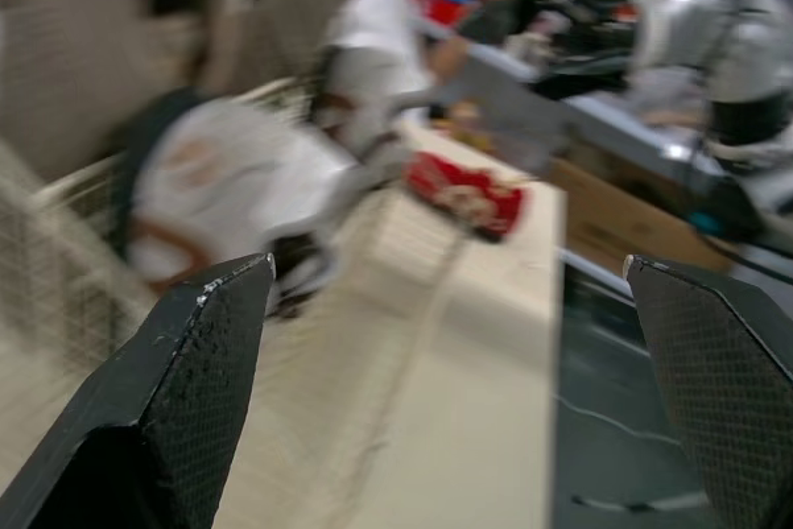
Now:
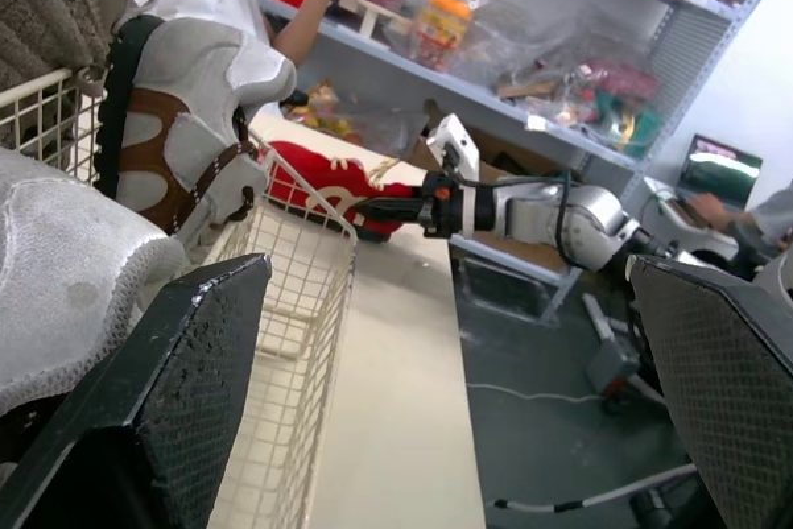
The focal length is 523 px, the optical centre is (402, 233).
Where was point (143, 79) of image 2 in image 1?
[330, 88]
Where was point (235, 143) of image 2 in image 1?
[386, 133]
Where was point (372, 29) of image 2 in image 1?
[518, 52]
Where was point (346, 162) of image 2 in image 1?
[477, 170]
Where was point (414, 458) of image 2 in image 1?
[496, 414]
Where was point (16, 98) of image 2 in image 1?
[258, 94]
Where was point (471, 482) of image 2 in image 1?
[543, 445]
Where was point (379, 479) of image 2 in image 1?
[463, 421]
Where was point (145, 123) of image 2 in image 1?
[329, 116]
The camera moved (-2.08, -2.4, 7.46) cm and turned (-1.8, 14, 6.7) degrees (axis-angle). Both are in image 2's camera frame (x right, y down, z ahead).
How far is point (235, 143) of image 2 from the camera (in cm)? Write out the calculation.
Match in image 1: (386, 133)
Lens distortion: small
Corrected for the turn = (386, 133) rotated by (1.8, -14, -6.7) degrees = (241, 122)
Disparity in y = 122 - 143 = -21 px
Pixels from centre = 122 - 233 = -111 px
Depth = (focal length * move down - pixels from centre * move ahead) / disparity = (523 * (-2.4) - (-111) * 7.46) / (-21) = (-1255.2 - (-828.06)) / (-21) = -427.14 / (-21) = 20.3 cm
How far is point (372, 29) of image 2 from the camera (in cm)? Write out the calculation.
Match in image 1: (518, 52)
Lens distortion: small
Corrected for the turn = (518, 52) rotated by (1.8, -14, -6.7) degrees = (367, 32)
Disparity in x = 367 - 372 = -5 px, too small to triangulate
Estimated depth ~ 153.7 cm
